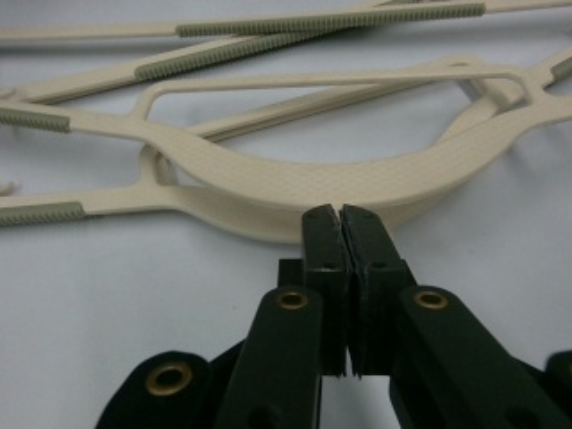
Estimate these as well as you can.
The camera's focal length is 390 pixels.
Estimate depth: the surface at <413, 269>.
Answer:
Its depth is about 0.135 m.
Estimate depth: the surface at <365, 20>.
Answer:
Its depth is about 0.195 m.
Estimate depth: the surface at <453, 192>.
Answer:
Its depth is about 0.149 m.
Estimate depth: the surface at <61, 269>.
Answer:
Its depth is about 0.150 m.
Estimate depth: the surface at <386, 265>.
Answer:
Its depth is about 0.075 m.
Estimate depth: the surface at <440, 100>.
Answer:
Its depth is about 0.173 m.
